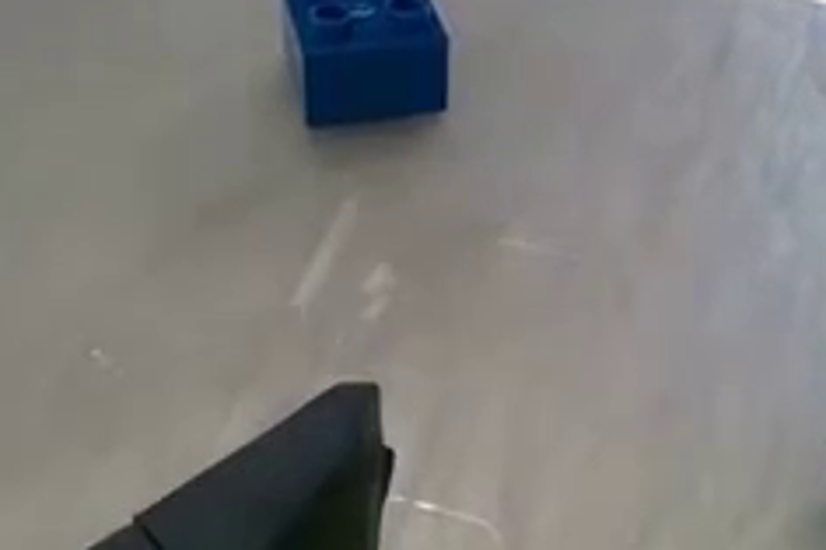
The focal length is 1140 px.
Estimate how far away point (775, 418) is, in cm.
19.0
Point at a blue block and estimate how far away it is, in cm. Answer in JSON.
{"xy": [365, 26], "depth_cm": 24.3}
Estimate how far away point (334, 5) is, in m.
0.24
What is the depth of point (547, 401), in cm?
19.1
